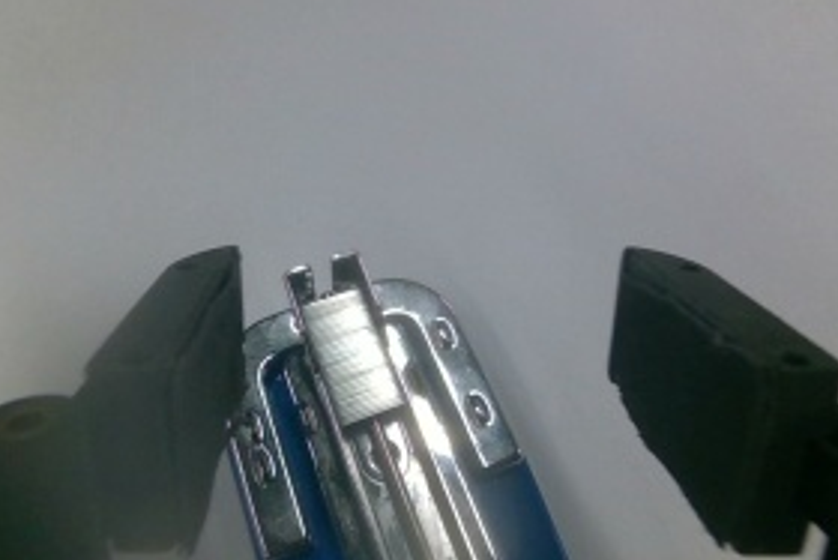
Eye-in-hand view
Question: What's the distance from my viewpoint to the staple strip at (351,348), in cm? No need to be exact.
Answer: ~12 cm

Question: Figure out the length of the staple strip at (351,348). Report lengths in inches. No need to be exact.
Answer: ~1 in

